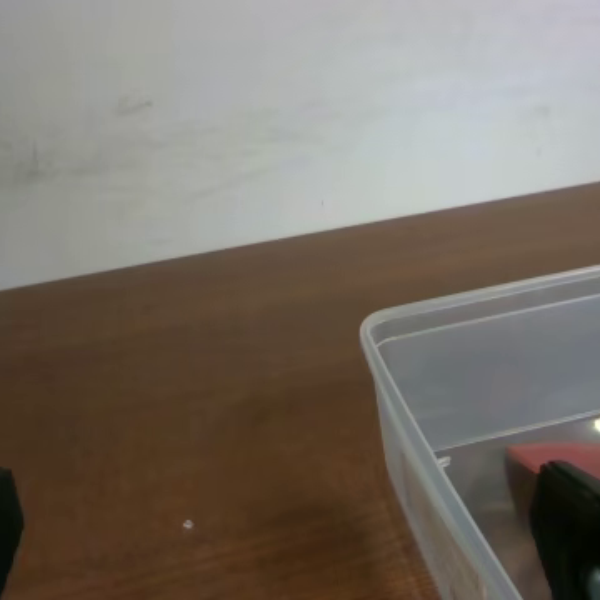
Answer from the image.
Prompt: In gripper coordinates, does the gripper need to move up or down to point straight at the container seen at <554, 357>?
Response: down

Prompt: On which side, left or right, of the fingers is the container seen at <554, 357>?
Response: right

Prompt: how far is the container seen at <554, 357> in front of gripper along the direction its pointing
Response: 191 mm

